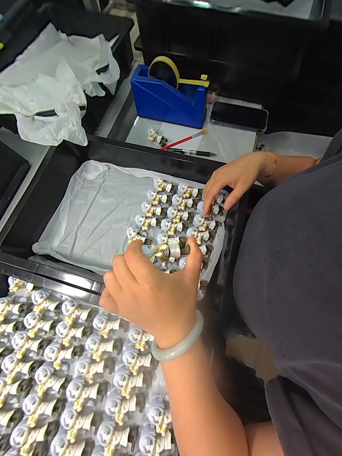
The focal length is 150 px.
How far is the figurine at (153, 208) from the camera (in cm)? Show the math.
Endpoints: (141, 207), (166, 213)
True size ≈ 6.4 cm
Apparent size = √((166 - 141)² + (213 - 207)²) = 26 px
Distance from the camera = focal length · true size / apparent size = 150 · 6.4 / 26 = 36.9 cm
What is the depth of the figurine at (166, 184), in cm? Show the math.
Endpoints: (153, 183), (176, 188)
True size ≈ 5.9 cm
Apparent size = √((176 - 153)² + (188 - 183)²) = 24 px
Distance from the camera = focal length · true size / apparent size = 150 · 5.9 / 24 = 36.9 cm
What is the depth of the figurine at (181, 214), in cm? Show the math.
Endpoints: (166, 212), (192, 219)
True size ≈ 6.4 cm
Apparent size = √((192 - 166)² + (219 - 212)²) = 27 px
Distance from the camera = focal length · true size / apparent size = 150 · 6.4 / 27 = 35.6 cm
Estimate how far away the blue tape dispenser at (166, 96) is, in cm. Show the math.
Endpoints: (130, 84), (209, 84)
True size ≈ 21.2 cm
Apparent size = 209 - 130 = 79 px
Distance from the camera = focal length · true size / apparent size = 150 · 21.2 / 79 = 40.3 cm
